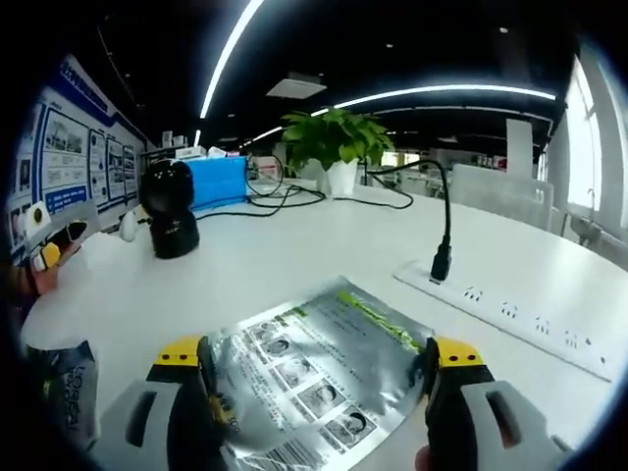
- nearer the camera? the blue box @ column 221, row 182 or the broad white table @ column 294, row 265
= broad white table
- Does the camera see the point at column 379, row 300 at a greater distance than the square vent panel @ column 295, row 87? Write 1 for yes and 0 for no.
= 0
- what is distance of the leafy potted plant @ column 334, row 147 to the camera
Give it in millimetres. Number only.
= 580
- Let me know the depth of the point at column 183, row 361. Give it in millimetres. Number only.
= 67
